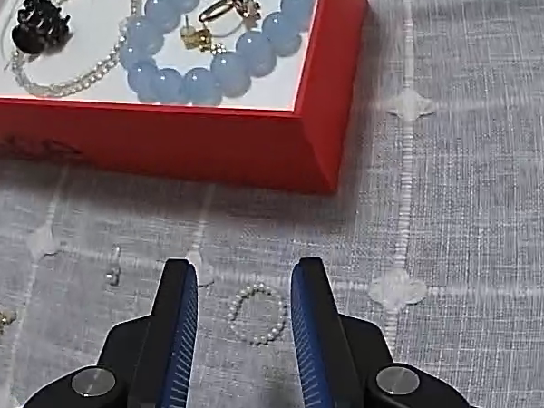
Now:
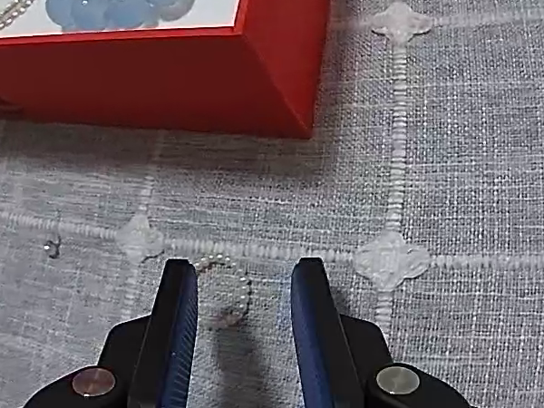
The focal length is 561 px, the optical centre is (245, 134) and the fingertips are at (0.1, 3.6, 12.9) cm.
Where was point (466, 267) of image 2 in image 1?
[455, 296]
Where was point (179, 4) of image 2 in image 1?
[240, 85]
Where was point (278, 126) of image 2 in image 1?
[311, 185]
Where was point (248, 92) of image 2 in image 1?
[293, 159]
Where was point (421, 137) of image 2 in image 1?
[422, 196]
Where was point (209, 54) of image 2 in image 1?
[268, 131]
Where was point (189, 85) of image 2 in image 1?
[247, 150]
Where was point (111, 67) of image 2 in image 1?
[184, 134]
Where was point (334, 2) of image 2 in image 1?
[356, 87]
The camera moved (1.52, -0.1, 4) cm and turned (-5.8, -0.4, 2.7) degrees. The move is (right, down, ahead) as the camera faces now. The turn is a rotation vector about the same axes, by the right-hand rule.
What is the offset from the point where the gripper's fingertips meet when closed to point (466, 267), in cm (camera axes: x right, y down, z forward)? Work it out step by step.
In image 1: (455, 296)
Lens distortion: too large to triangulate
Depth ≈ 12.4 cm
Right of the camera ≈ 5.3 cm
Down from the camera ≈ 3.2 cm
Offset = (right, down, depth) - fingertips = (5.3, 3.2, 12.4) - (0.1, 3.6, 12.9) = (5.2, -0.4, -0.5) cm
If I closed now, would that point be between the fingertips? no
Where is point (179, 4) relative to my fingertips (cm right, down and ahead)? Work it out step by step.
In image 1: (240, 85)
Lens distortion: small
Without the rotation = (240, 85) rotated by (5.8, 0.4, -2.7) degrees = (240, 27)
Disparity in x = 240 - 179 = 61 px
Pixels from centre = 240 - 245 = -5 px
Depth = (focal length · move right - pixels from centre · move ahead) / disparity = (561 · 1.52 - (-5) · 4) / 61 = (852.72 - (-20)) / 61 = 872.72 / 61 = 14.3 cm
Right of the camera = (x - centre x) · depth / focal length = (179 - 245) · 14.3 / 561 = -1.7 cm
Down from the camera = (y - centre y) · depth / focal length = (4 - 134) · 14.3 / 561 = -3.3 cm
Offset = (right, down, depth) - fingertips = (-1.7, -3.3, 14.3) - (0.1, 3.6, 12.9) = (-1.8, -6.9, 1.4) cm
If I closed now, would that point be between the fingertips? no
